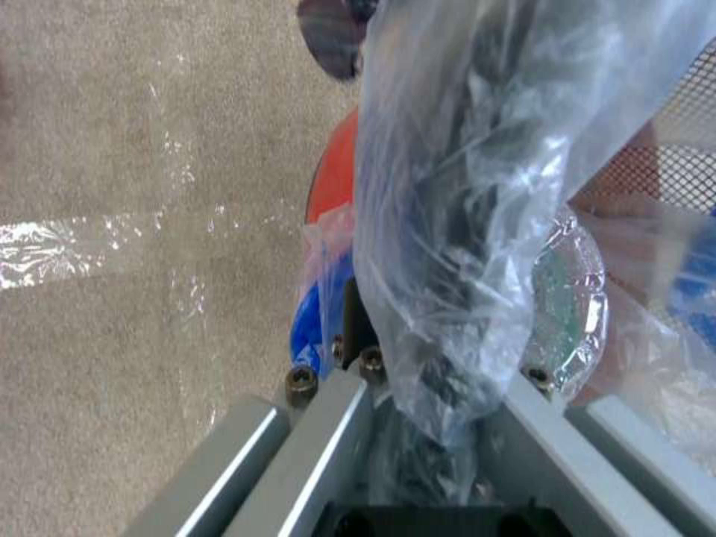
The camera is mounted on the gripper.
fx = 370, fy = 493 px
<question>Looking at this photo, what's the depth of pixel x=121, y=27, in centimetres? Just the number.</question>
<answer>33.7</answer>
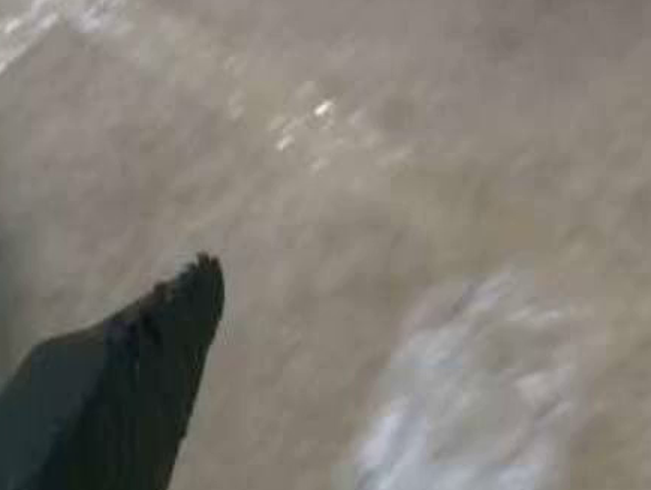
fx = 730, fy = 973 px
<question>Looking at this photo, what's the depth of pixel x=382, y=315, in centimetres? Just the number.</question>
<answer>37.3</answer>
